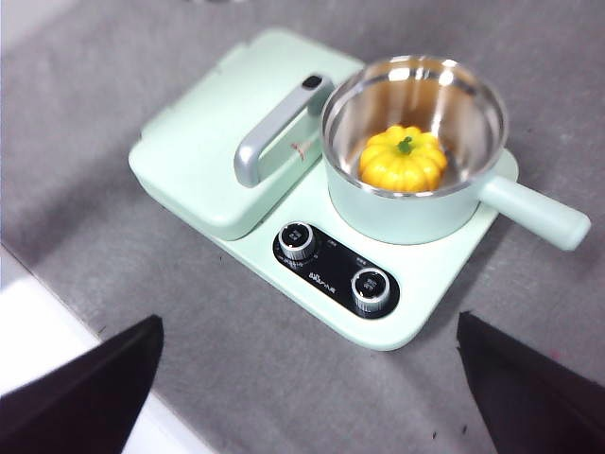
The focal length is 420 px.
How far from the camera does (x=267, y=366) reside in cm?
41.6

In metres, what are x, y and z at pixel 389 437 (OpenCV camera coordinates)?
(0.069, 0.184, 0.372)

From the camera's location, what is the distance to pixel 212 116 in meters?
0.473

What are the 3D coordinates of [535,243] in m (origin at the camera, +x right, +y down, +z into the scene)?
(0.234, 0.019, 0.446)

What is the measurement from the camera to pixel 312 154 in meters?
0.452

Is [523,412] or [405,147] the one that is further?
[405,147]

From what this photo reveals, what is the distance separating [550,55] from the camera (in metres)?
0.578

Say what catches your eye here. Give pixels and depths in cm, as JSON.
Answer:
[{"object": "flat griddle cover", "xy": [208, 152], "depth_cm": 44.8}, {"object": "yellow pumpkin", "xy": [403, 158], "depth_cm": 38.6}]

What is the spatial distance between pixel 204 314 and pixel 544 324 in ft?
1.102

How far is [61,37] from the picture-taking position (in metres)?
0.744

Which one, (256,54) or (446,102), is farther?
(256,54)

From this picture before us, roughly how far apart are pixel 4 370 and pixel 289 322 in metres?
0.306

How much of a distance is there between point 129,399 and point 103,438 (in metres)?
0.011

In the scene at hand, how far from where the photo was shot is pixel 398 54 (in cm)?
61.6

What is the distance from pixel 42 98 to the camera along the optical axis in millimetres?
666

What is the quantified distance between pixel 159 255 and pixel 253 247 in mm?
140

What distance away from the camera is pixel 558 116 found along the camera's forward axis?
52.4 centimetres

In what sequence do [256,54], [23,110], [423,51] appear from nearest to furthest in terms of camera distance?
1. [256,54]
2. [423,51]
3. [23,110]
